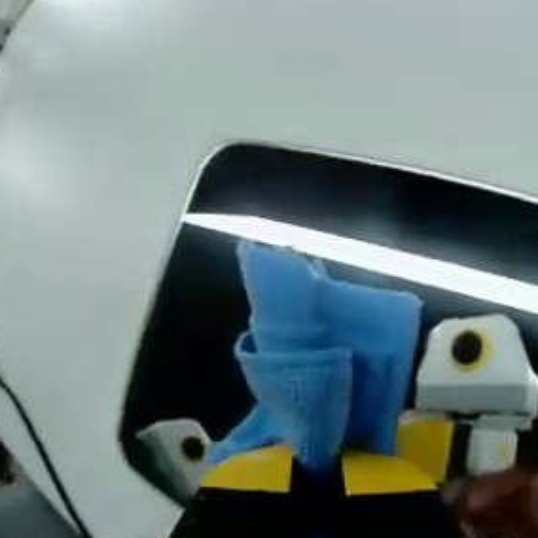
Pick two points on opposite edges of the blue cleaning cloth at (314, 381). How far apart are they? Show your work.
True span ≈ 5.1 cm
Opposite edges: (303, 464), (329, 278)
Apparent span = √((329 - 303)² + (464 - 278)²) = 188 px
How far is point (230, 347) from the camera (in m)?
0.16
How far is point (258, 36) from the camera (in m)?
0.19
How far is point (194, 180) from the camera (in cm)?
18.3
